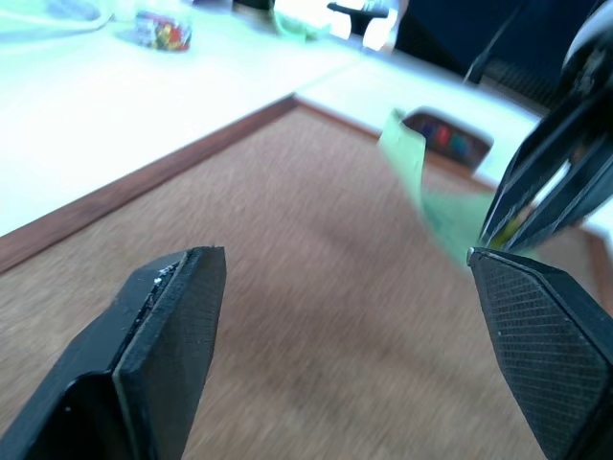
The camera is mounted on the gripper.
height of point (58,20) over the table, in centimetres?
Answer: 1.6 cm
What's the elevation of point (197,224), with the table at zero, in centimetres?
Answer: 0.0 cm
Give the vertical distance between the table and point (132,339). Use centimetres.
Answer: 8.3 cm
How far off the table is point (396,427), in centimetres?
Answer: 0.0 cm
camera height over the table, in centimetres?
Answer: 13.9 cm
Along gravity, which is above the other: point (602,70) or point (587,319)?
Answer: Point (602,70)
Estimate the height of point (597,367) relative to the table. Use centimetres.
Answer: 9.7 cm
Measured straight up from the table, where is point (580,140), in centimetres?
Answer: 10.4 cm
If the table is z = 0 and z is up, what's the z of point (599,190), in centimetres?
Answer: 9.4 cm
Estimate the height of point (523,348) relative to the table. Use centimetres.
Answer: 8.2 cm
